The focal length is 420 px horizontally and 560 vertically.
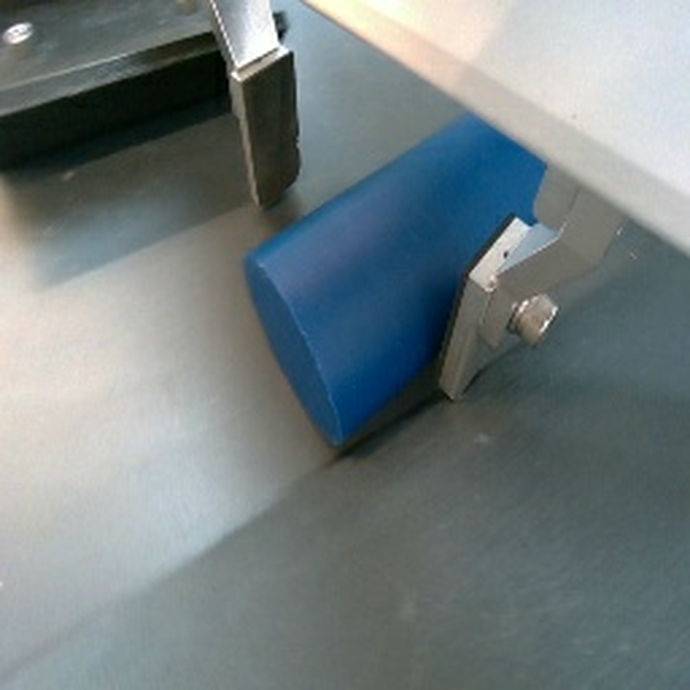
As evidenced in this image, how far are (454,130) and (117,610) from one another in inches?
6.26

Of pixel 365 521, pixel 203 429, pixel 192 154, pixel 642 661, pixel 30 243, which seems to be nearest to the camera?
pixel 642 661

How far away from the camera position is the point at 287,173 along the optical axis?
0.17m

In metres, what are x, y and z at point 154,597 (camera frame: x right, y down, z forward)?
(-0.046, 0.047, 0.104)

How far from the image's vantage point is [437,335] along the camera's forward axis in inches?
4.98

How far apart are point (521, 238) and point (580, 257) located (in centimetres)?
2.0

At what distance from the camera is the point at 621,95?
56mm

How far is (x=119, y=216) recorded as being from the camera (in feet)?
0.55

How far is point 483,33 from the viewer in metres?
0.07

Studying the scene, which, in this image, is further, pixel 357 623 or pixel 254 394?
pixel 254 394

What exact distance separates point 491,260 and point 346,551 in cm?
6.8

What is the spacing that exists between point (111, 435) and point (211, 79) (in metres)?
0.12

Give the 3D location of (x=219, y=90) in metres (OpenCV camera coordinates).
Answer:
(-0.053, -0.086, 0.188)

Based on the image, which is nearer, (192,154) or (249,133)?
(249,133)

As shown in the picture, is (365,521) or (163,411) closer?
(365,521)

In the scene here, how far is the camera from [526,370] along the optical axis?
0.13m

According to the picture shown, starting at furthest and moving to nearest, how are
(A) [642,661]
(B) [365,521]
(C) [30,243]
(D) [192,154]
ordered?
(D) [192,154] → (C) [30,243] → (B) [365,521] → (A) [642,661]

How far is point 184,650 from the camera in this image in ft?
0.29

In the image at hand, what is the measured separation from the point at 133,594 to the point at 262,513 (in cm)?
3.9

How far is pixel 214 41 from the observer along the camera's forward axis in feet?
0.51

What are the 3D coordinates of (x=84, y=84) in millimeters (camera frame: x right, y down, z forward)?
(-86, -66, 141)

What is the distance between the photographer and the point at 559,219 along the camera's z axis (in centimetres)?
9.0

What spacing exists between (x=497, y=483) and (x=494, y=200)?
0.07 metres
